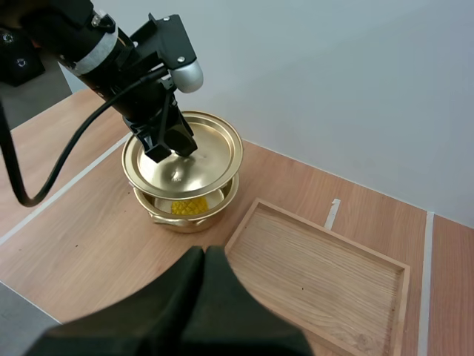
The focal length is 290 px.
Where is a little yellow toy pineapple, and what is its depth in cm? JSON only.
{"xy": [196, 205], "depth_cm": 45.0}
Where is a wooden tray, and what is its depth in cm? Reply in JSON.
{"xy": [326, 283], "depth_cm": 42.1}
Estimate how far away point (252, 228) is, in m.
0.475
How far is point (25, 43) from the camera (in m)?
1.907
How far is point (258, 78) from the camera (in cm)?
51.2
